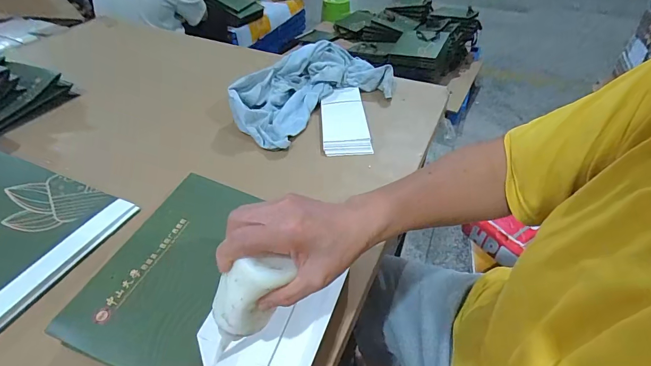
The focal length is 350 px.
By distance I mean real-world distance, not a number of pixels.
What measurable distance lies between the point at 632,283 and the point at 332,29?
259.2cm

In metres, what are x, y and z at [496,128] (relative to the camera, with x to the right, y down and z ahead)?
(0.980, -0.312, 2.017)

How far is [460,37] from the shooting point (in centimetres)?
207.3

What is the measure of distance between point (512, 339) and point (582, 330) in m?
0.05

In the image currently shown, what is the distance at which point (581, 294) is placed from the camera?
7.93 inches

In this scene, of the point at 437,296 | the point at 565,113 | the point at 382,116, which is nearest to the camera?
the point at 565,113

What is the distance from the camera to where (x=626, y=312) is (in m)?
0.18

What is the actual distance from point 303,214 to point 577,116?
0.767 ft

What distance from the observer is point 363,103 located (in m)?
0.78

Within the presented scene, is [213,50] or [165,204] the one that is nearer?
[165,204]

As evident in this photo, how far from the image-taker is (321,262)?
0.931ft

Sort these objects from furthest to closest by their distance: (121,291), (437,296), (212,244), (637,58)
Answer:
(637,58) → (437,296) → (212,244) → (121,291)

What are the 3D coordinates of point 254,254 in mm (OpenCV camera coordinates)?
(-56, 56, 274)

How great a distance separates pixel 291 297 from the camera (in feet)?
0.94

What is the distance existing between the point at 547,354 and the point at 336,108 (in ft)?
2.04

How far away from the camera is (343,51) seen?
0.83 metres

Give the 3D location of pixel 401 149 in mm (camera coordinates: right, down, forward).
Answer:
(147, -64, 684)

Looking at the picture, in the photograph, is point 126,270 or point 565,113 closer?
point 565,113

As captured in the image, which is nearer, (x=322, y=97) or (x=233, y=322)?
(x=233, y=322)

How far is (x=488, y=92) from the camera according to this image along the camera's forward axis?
2.21 metres

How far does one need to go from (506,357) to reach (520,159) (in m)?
0.18

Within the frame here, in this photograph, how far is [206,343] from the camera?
37.7 centimetres

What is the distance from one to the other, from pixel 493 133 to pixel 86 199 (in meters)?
2.00
